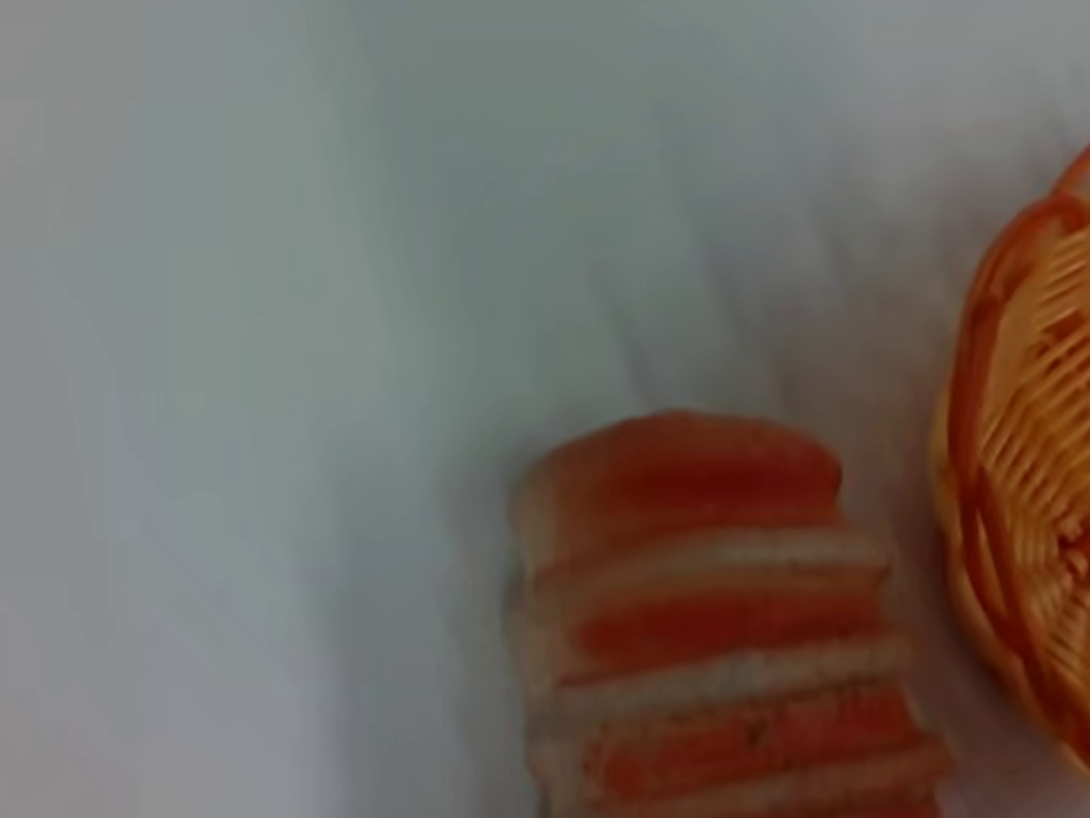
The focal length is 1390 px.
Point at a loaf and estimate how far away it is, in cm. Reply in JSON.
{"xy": [730, 698], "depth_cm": 18.4}
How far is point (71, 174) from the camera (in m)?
0.219
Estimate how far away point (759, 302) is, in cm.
25.7
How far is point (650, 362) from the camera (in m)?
0.245
